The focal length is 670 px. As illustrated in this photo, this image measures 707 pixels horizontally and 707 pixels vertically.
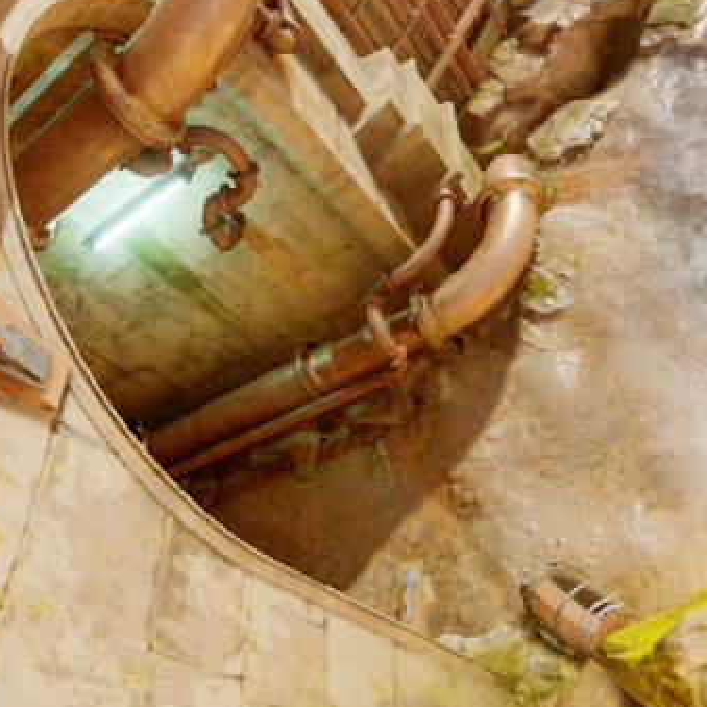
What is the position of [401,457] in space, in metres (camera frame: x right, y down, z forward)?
(0.53, 1.20, 7.40)

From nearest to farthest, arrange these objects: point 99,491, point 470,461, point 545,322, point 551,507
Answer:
point 99,491
point 551,507
point 470,461
point 545,322

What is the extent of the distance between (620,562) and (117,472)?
4.27 metres

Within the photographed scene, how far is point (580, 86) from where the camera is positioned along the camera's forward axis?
9.09 m

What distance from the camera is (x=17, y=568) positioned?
2.22 meters

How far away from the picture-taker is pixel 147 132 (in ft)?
14.9

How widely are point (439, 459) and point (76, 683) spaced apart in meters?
5.27

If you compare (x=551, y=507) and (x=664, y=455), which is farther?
(x=551, y=507)

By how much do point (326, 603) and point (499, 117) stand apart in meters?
7.30

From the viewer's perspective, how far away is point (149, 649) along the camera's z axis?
2495 mm

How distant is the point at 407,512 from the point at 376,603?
3.38ft

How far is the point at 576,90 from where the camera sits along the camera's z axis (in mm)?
9077

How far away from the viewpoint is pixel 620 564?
210 inches

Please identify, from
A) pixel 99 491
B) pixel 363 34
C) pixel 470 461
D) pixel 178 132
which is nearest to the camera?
pixel 99 491

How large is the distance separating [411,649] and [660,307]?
4.62 meters

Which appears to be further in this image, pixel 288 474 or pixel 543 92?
pixel 543 92

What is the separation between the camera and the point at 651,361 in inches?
258

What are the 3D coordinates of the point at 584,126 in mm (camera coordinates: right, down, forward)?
(2836, -2717, 8696)

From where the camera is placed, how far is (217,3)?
4300 millimetres

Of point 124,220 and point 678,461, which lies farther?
point 124,220

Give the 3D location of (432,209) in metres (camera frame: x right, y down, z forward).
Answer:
(0.85, -1.50, 7.49)

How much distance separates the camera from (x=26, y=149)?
4.95 m

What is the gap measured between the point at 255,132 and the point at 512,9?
17.3ft
